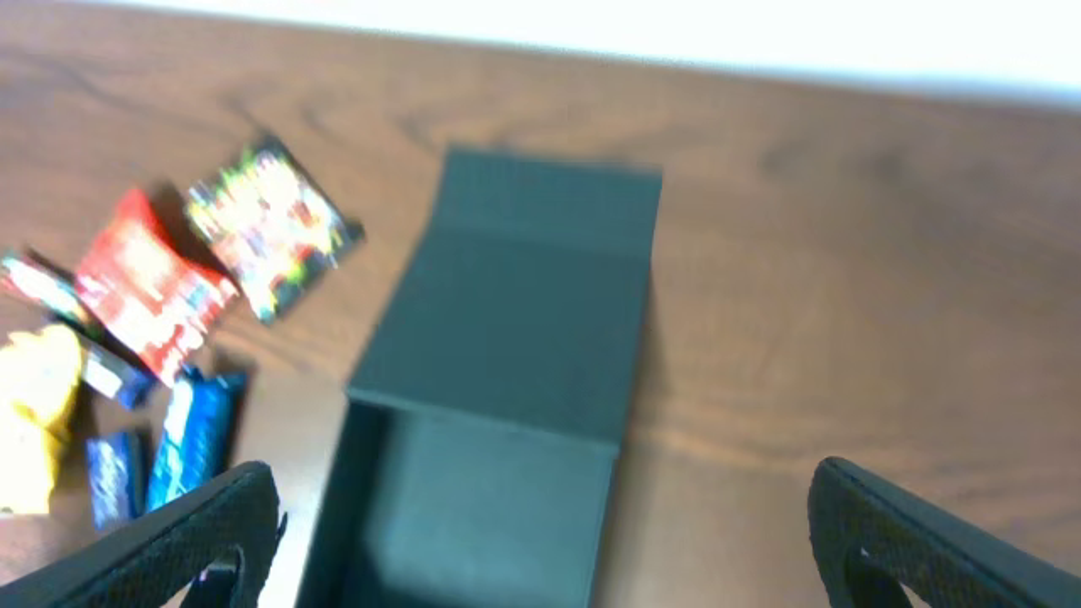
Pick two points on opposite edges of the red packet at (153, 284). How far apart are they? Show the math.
Physical span ≈ 9.4 cm
Edges: (108, 330), (181, 257)
Apparent span = √((181 - 108)² + (330 - 257)²) = 103 px
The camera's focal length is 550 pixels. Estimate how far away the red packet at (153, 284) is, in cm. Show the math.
Depth = focal length × physical span / apparent span = 550 × 9.4 / 103 = 50.2 cm
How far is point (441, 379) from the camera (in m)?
0.401
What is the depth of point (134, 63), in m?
0.587
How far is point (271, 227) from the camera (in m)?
0.503
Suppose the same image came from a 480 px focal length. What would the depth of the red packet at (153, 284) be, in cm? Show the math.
Depth = focal length × physical span / apparent span = 480 × 9.4 / 103 = 43.8 cm
